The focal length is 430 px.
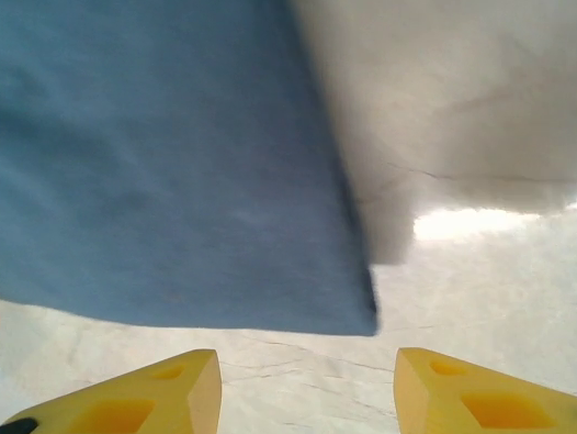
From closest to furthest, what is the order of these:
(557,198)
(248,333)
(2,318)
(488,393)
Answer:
1. (488,393)
2. (557,198)
3. (248,333)
4. (2,318)

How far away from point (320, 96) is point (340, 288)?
5.6cm

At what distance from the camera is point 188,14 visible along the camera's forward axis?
10.2 centimetres

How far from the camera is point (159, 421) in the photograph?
6.4 centimetres

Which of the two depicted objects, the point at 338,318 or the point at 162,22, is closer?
the point at 162,22

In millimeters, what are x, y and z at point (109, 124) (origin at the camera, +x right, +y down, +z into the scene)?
(-55, -28, 132)

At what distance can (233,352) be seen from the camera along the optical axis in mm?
196

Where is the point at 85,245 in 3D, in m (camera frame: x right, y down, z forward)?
(-0.082, 0.011, 0.175)

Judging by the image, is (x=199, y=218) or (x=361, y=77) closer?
(x=361, y=77)

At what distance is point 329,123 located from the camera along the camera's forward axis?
0.361 feet

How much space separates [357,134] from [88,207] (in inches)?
4.15

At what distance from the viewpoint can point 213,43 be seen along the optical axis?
104 millimetres

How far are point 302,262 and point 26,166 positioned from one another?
112mm

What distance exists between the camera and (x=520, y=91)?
0.284ft

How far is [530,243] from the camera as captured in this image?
10.4cm

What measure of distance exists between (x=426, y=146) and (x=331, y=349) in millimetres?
92

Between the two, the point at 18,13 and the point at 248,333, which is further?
the point at 248,333

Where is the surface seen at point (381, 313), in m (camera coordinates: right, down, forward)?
(0.030, 0.031, 0.141)

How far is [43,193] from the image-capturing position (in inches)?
6.59

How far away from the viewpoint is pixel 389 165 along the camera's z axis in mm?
109

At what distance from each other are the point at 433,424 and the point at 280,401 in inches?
5.86

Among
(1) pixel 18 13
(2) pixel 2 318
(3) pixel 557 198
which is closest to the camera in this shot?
(3) pixel 557 198
